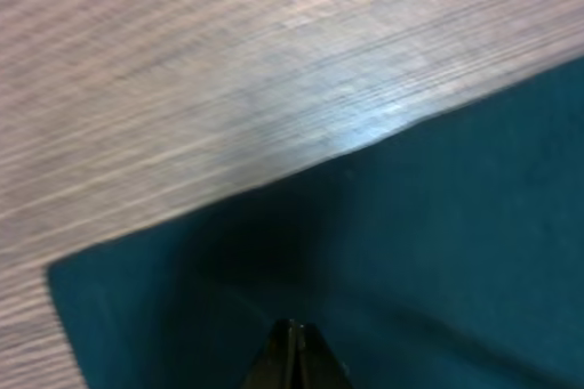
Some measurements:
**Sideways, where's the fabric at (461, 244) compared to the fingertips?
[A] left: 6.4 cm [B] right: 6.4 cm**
B

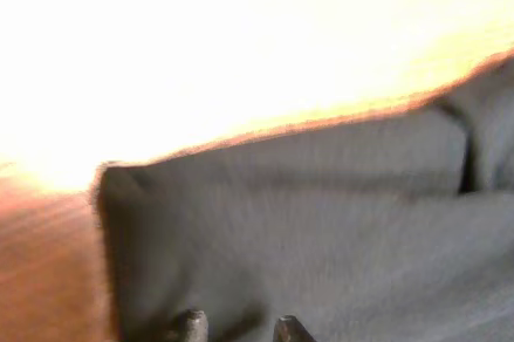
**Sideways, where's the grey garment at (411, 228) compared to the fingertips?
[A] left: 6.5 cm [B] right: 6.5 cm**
B

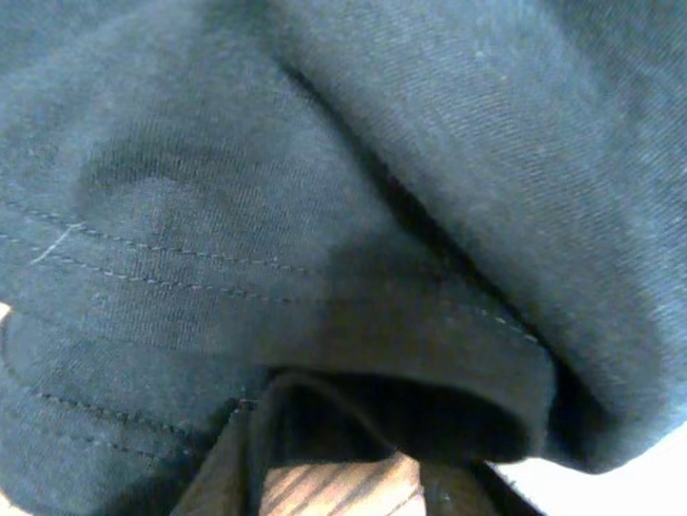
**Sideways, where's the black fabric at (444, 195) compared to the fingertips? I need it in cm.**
right: 1.9 cm

